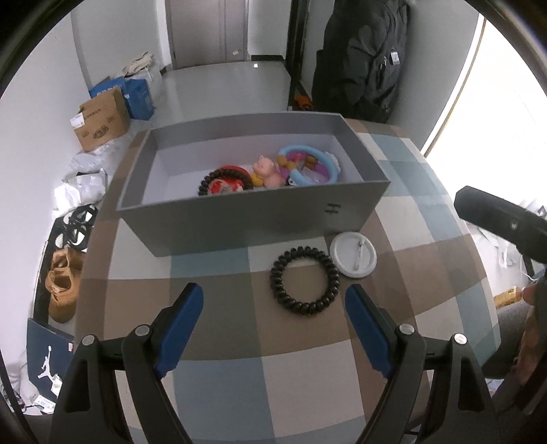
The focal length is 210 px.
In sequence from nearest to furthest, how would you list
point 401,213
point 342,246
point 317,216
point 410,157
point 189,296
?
point 189,296
point 317,216
point 342,246
point 401,213
point 410,157

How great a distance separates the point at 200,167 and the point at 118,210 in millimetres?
114

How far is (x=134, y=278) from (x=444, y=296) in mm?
279

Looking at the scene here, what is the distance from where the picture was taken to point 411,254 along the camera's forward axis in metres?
0.169

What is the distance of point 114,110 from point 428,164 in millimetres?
1119

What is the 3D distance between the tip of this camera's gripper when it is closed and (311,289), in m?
0.036

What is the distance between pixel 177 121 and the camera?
3.302ft

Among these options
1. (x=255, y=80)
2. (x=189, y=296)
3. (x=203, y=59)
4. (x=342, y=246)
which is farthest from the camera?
(x=203, y=59)

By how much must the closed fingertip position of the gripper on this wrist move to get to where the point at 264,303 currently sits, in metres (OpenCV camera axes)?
(-0.006, 0.015, 0.013)

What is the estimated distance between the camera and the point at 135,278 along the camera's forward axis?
5.64 inches

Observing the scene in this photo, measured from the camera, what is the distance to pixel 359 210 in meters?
0.150

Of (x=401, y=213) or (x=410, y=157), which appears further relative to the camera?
(x=410, y=157)

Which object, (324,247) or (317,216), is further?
(324,247)

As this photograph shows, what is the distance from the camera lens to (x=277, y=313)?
0.459 ft

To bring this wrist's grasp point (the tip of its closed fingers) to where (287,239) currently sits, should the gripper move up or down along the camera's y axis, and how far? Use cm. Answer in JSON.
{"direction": "up", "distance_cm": 3.0}

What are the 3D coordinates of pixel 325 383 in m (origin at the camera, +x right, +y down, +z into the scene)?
(0.036, 0.102, 0.114)

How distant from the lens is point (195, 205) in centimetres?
11.3

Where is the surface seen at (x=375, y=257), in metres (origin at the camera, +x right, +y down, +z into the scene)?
(0.087, 0.021, 0.162)

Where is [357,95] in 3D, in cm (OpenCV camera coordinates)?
(19.8, -32.2, 38.4)

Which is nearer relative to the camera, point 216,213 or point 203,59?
point 216,213

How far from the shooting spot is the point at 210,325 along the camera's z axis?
0.132 meters

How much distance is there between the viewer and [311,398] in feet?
0.353

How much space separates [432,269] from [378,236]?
0.229ft

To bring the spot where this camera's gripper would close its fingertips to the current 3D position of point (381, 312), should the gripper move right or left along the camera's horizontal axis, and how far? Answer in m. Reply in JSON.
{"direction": "right", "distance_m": 0.048}

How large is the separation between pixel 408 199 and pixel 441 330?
14.7cm

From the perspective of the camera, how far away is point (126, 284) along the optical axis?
5.48 inches

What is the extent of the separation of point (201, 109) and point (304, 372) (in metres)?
1.371
